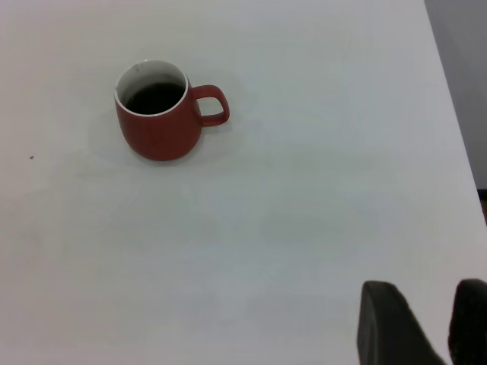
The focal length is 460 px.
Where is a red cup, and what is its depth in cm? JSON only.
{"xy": [164, 136], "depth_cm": 52.0}
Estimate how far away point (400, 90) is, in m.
0.642
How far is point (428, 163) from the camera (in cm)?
58.2
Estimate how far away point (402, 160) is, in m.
0.584
